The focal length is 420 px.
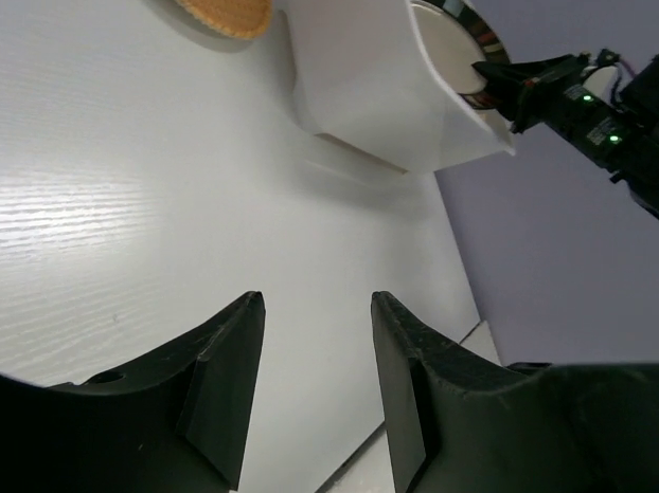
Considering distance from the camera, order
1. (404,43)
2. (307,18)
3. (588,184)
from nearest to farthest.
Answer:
(404,43), (307,18), (588,184)

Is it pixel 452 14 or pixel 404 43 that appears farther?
pixel 452 14

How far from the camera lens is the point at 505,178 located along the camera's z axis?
30.06 inches

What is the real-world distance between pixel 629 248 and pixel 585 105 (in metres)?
0.330

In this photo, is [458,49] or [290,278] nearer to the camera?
[290,278]

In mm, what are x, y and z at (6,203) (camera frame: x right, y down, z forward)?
(-179, -24, 229)

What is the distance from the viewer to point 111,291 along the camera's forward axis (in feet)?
0.859

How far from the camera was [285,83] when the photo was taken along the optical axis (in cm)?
48.1

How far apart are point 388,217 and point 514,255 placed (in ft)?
1.041

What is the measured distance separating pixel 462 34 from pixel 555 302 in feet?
1.601

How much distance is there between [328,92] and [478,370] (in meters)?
0.418

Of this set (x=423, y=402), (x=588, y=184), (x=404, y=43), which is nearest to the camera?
(x=423, y=402)

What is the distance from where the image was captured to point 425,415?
65mm

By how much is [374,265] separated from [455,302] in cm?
26.1

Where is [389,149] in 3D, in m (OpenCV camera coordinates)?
(0.079, -0.128, 0.548)

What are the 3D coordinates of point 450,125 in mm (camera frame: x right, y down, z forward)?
(140, -140, 477)

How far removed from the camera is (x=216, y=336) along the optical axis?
9.9cm

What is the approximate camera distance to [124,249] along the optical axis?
0.276 m

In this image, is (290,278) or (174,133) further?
(290,278)

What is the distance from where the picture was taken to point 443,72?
0.524 meters

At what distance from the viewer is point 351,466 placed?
1.304ft

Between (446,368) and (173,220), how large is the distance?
0.908 feet

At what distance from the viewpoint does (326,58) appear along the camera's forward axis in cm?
44.6
